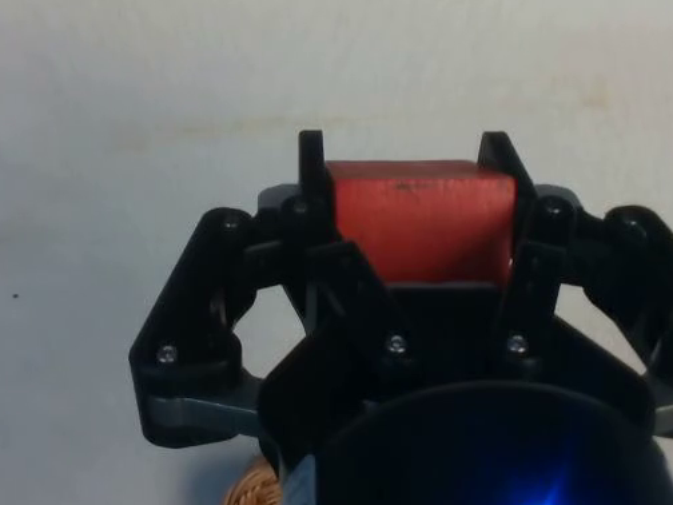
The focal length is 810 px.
the point at (249, 11) depth (from camera)	435 millimeters
the point at (212, 178) camera distance	468 millimeters
the cube at (417, 219) vs the point at (148, 501) nearer	the cube at (417, 219)
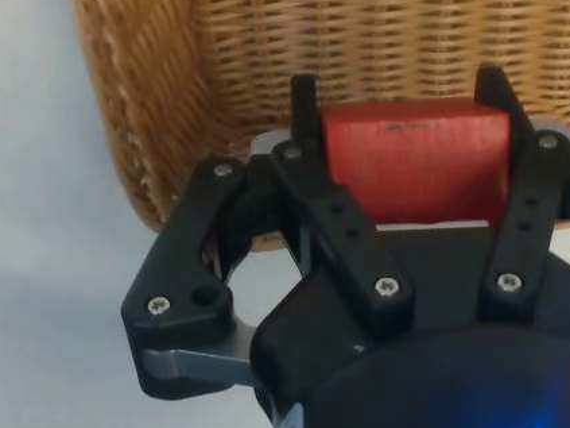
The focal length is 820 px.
the point at (442, 72) depth (from camera)	347 millimeters
the point at (107, 351) camera distance	478 millimeters
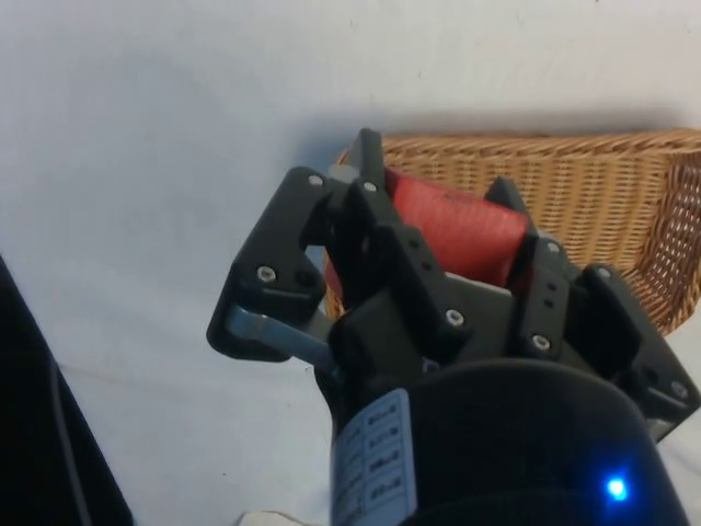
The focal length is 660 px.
the basket at (613, 208) depth (from camera)	528 millimeters
the point at (276, 101) camera distance	460 millimeters
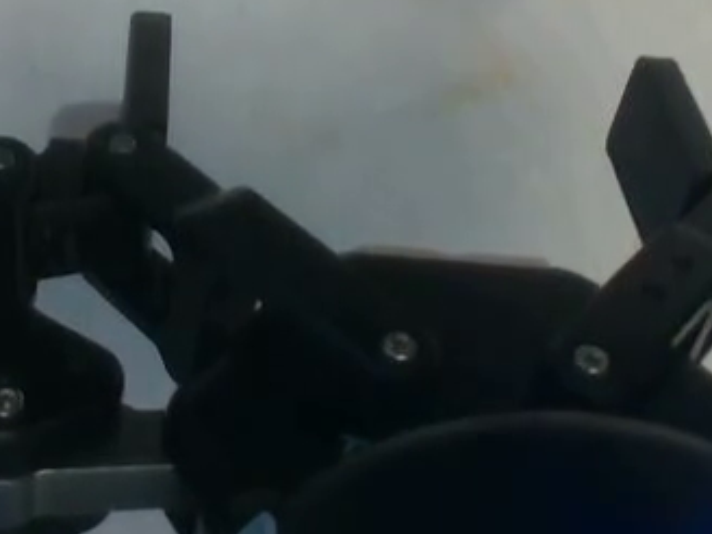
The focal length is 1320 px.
the point at (215, 109) depth (from camera)	317 millimeters
the point at (700, 31) camera distance	327 millimeters
